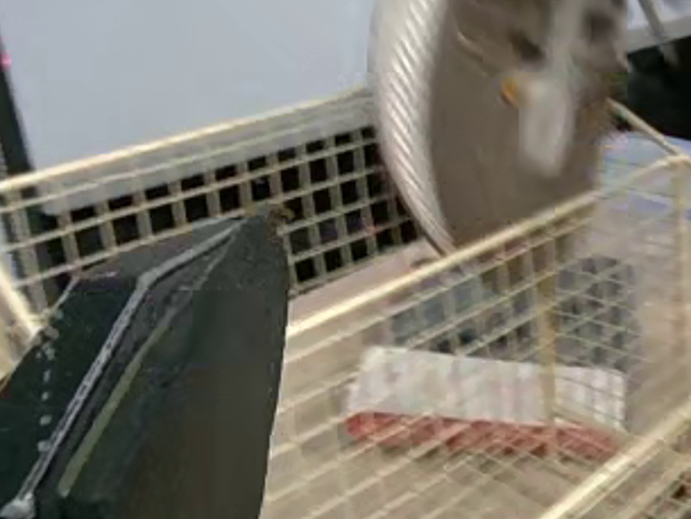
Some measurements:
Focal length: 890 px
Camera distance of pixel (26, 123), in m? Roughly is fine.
Around 0.69 m.
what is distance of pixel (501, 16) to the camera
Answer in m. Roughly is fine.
Roughly 0.23 m.
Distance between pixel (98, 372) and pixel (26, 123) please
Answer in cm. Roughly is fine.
Close to 67 cm.
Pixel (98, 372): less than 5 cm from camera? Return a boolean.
false
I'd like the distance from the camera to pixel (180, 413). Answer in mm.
Its depth is about 72 mm.
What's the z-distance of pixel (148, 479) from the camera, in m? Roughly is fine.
Roughly 0.07 m from the viewpoint.
